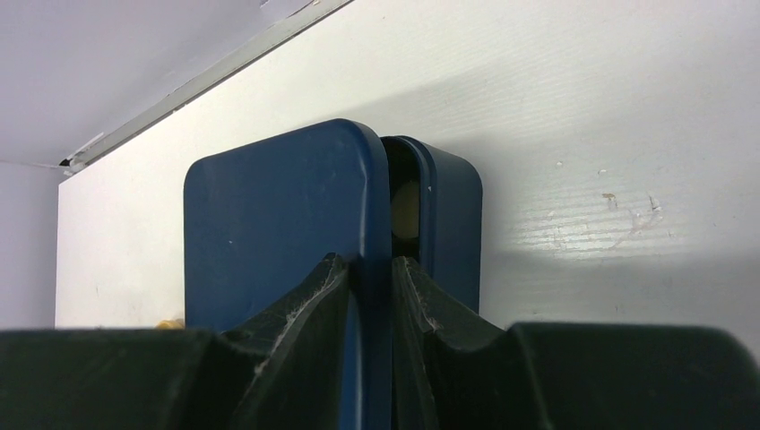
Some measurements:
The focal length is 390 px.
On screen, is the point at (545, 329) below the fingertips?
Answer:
yes
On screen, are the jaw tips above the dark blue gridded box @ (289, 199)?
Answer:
no
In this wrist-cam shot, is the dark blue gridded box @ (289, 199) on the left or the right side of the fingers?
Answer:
left
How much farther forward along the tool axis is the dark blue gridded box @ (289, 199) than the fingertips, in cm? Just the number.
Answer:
3.8
